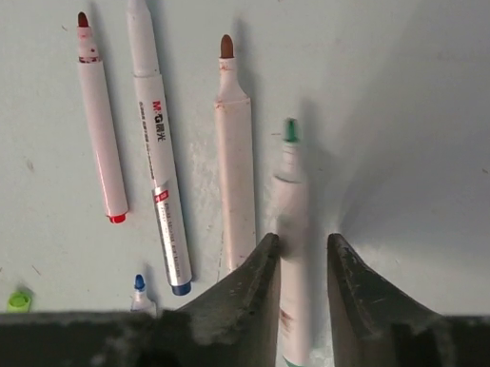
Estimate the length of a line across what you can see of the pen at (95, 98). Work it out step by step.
Actual span ≈ 8.7 cm
Opposite edges: (81, 12), (117, 222)
Apparent span = √((117 − 81)² + (222 − 12)²) = 213 px
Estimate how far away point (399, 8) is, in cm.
11.1
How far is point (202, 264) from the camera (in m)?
0.19
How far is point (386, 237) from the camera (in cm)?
14.4
